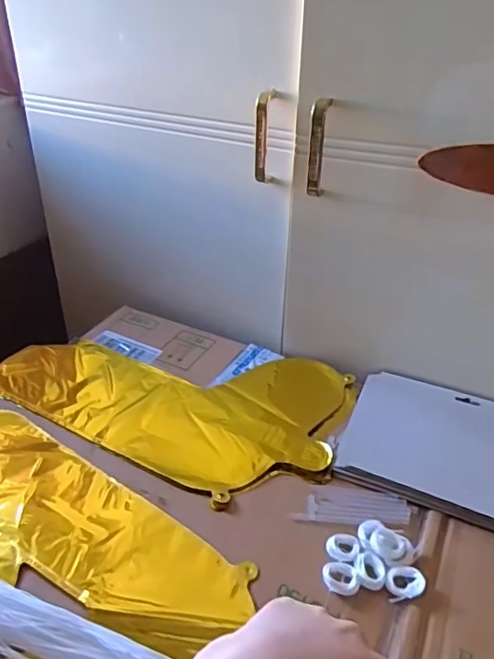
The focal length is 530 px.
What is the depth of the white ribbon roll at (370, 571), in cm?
43.1
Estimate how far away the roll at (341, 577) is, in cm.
42.3
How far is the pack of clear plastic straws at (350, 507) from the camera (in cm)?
48.4
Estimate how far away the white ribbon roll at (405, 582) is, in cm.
42.4
